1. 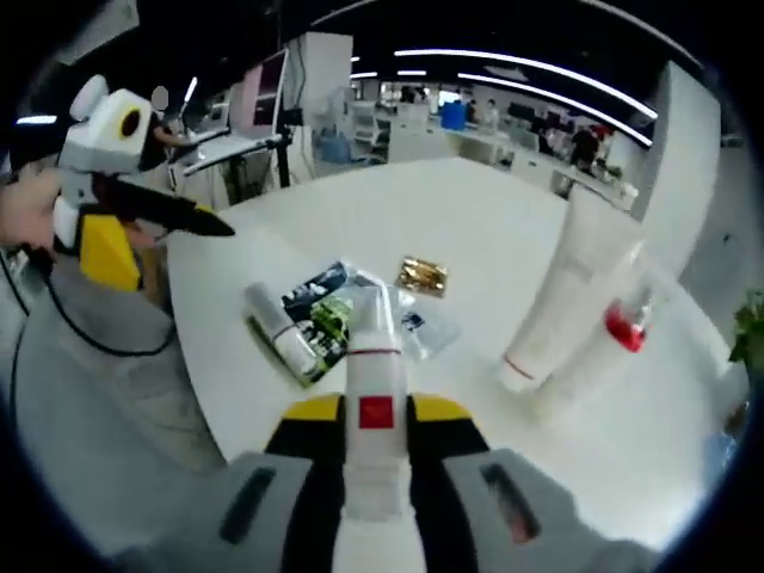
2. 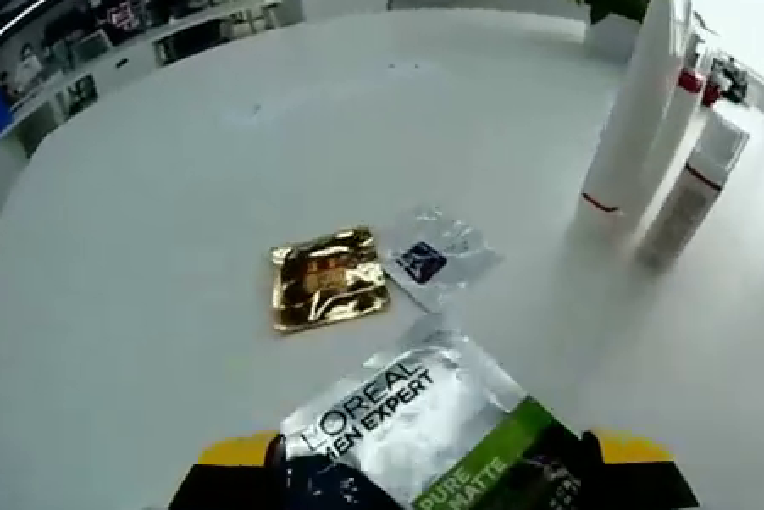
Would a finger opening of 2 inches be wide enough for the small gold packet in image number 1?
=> No
